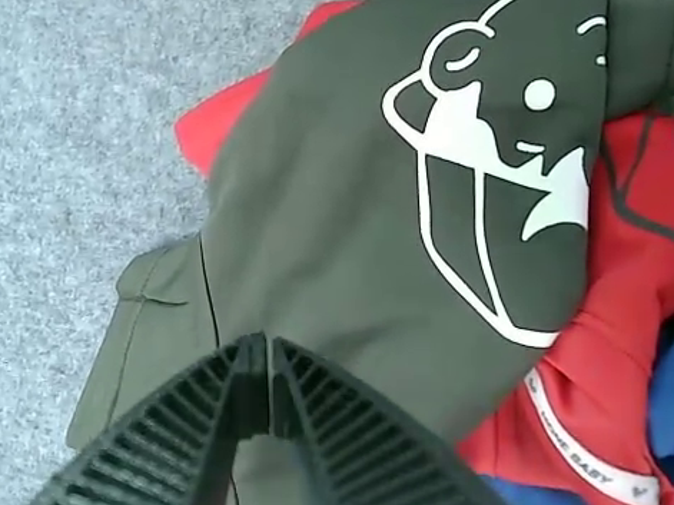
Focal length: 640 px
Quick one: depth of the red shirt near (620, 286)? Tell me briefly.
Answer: Estimated at 19.9 centimeters.
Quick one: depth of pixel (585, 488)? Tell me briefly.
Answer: Estimated at 21.0 centimeters.
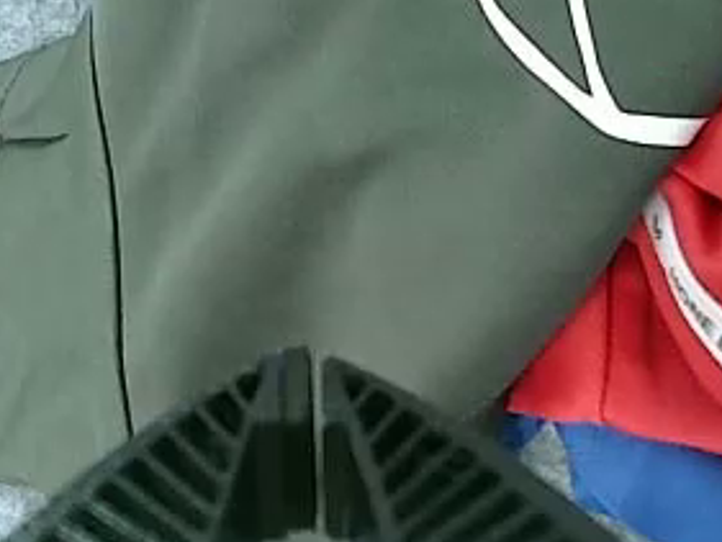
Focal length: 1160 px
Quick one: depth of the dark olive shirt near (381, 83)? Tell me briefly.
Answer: Estimated at 22.9 centimeters.
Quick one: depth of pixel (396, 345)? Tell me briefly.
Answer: Estimated at 22.9 centimeters.
